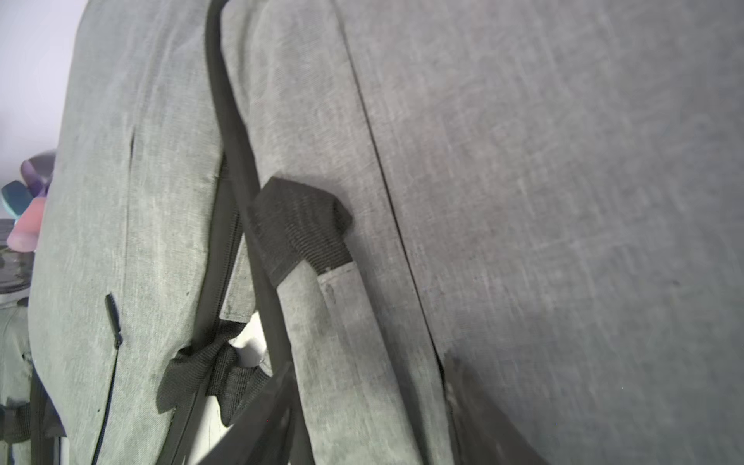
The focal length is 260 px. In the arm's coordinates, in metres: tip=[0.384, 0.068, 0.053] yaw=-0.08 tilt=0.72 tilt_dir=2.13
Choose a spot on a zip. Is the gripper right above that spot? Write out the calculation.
Zip: pixel (112, 310)
Where the gripper would land: (369, 378)
Offset right in the image ≈ -0.211 m
Offset up in the image ≈ 0.003 m
Image right, in the arm's axes = (cos(yaw), sin(yaw)) = (cos(-0.08), sin(-0.08)) = (0.997, -0.080)
Image up, in the arm's axes = (-sin(yaw), cos(yaw)) = (0.080, 0.997)
Move = offset right × image right + offset up × image up = -0.211 × (0.997, -0.080) + 0.003 × (0.080, 0.997) = (-0.210, 0.020) m
New position = tip + move = (0.384, 0.068) + (-0.210, 0.020) = (0.174, 0.088) m
Length of the move = √((-0.210)² + 0.020²) = 0.211 m
Lined up (within 0.02 m)? 0.211 ≥ 0.02, so no
